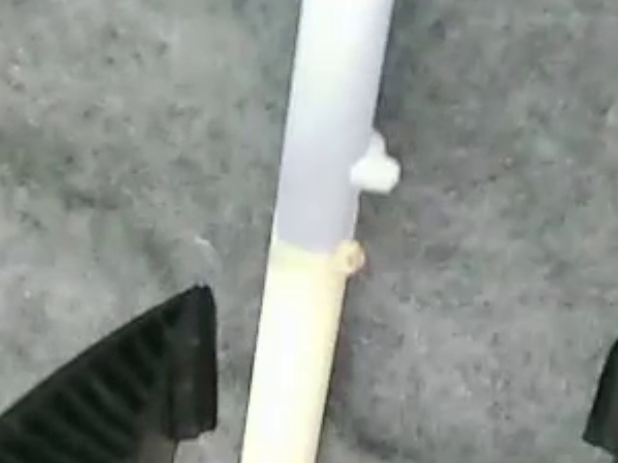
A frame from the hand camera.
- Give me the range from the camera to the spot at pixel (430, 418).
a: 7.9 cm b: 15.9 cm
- b
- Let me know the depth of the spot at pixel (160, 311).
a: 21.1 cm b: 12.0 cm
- b
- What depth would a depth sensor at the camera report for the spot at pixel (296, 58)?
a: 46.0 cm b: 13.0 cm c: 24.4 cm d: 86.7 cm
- b
